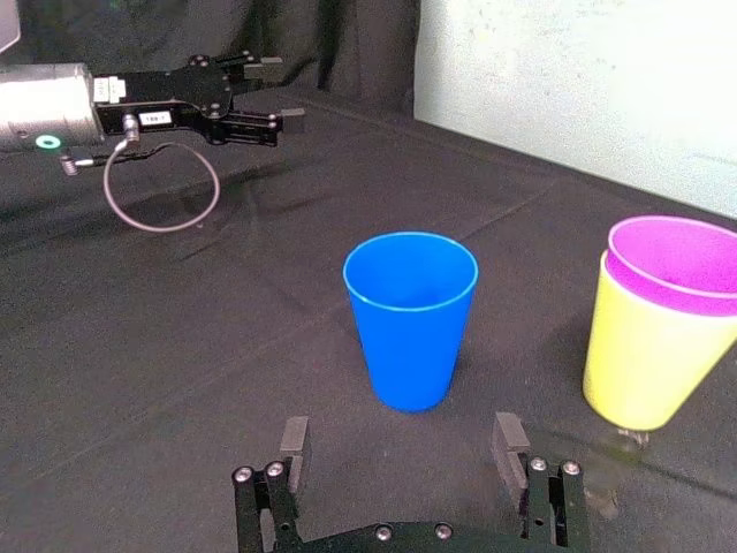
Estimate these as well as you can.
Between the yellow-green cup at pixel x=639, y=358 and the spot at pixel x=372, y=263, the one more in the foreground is the yellow-green cup at pixel x=639, y=358.
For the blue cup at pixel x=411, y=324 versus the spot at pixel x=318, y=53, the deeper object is the spot at pixel x=318, y=53.
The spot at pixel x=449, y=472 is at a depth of 8.6 inches.
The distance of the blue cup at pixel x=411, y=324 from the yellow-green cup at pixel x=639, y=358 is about 4.1 inches.
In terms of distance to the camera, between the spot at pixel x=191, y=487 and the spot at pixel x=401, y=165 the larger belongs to the spot at pixel x=401, y=165.
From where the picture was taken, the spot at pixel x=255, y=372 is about 10.9 inches away.
